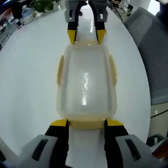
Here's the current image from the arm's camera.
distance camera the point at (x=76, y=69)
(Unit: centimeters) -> 15.2 centimeters
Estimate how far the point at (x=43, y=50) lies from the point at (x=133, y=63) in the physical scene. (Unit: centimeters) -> 29.5 centimeters
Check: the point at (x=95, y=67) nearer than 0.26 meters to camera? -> yep
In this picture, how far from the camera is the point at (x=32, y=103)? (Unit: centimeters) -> 15.8 centimeters
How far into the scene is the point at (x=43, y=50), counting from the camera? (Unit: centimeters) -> 21.0 centimeters
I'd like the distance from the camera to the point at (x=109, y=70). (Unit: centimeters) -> 14.5 centimeters
